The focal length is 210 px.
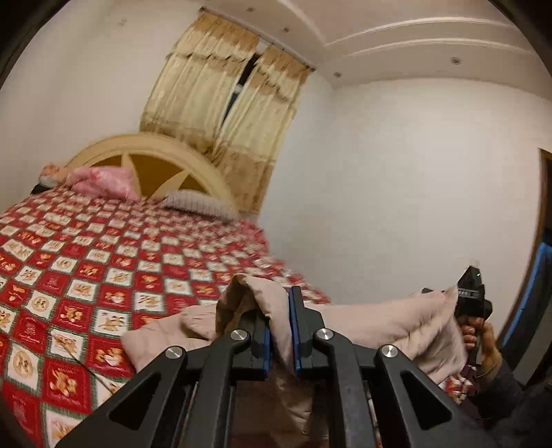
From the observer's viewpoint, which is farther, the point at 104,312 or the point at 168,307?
the point at 168,307

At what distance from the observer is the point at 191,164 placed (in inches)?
66.67

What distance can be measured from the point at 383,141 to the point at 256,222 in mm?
1523

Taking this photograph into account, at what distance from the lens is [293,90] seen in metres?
1.910

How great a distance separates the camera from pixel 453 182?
1102mm

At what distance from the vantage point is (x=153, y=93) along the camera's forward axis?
128.6 centimetres

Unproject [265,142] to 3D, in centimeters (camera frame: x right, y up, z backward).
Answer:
(-12.1, 93.6, -197.0)

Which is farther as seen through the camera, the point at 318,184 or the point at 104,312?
the point at 318,184

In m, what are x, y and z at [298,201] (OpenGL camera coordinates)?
(0.238, 0.403, -2.391)

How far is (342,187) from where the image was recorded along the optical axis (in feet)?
6.331

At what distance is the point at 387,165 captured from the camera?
157.3 cm

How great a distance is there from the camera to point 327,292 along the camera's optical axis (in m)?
1.904

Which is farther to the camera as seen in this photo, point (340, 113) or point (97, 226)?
point (340, 113)

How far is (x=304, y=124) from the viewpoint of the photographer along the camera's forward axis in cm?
218.3

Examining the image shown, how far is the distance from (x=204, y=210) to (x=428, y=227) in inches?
66.07

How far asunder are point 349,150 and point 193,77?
65.95 inches

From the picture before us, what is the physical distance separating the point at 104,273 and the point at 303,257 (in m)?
1.928

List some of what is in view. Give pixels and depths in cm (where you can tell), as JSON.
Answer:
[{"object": "striped pillow", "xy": [199, 202], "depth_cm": 153.7}, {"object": "cream headboard", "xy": [155, 155], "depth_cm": 148.9}, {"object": "large beige quilted coat", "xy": [372, 330]}, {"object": "pink pillow", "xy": [100, 182], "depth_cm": 97.8}]
